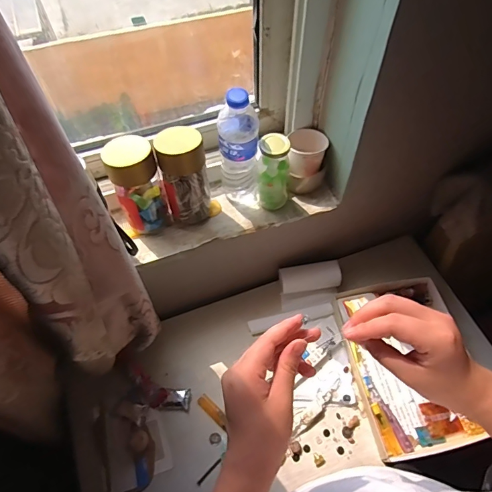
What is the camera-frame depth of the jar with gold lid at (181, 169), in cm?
64.9
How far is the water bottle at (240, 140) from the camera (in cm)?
64.6
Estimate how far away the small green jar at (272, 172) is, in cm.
67.2
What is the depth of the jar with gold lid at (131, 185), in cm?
64.1
